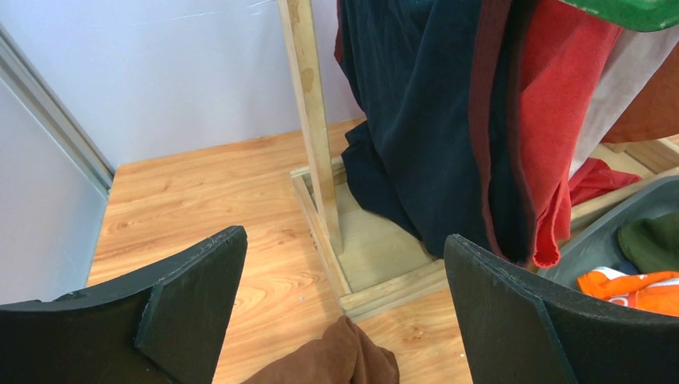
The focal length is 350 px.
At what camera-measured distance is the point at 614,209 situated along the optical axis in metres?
0.441

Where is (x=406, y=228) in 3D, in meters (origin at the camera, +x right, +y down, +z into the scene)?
(0.088, 0.048, 0.501)

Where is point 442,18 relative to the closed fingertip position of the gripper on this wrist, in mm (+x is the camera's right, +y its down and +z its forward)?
(63, -132, 71)

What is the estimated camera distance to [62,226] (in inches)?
19.72

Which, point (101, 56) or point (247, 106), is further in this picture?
point (247, 106)

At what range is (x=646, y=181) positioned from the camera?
0.483 m

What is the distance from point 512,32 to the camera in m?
0.206

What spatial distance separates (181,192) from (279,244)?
0.707 feet

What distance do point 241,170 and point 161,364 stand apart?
55.6cm

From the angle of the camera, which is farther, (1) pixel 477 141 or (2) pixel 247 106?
(2) pixel 247 106

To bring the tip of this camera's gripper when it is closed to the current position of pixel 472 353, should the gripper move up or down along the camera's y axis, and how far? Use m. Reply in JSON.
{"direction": "down", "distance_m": 0.035}

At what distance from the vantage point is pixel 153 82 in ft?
1.807

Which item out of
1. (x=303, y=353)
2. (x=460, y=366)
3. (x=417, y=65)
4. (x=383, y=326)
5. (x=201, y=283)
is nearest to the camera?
(x=201, y=283)

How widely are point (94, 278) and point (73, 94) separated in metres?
0.289

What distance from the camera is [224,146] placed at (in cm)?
66.2

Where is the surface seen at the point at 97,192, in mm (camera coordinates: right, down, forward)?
(-437, -5, 602)

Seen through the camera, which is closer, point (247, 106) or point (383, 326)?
point (383, 326)

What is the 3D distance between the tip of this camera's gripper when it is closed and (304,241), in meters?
0.369

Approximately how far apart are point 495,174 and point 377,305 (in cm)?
21.9

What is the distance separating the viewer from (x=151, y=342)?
0.079 meters

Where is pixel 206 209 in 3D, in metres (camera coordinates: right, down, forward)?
(-0.227, 0.022, 0.562)

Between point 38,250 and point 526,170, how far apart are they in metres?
0.581

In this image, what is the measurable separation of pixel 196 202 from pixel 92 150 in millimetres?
212

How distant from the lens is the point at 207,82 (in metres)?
0.572

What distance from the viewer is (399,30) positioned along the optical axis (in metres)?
0.303

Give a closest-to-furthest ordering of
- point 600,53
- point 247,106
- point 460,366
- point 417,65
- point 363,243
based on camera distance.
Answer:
1. point 600,53
2. point 417,65
3. point 460,366
4. point 363,243
5. point 247,106

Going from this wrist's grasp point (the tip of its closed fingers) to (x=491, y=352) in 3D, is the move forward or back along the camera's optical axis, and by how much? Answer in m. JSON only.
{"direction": "back", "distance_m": 0.050}
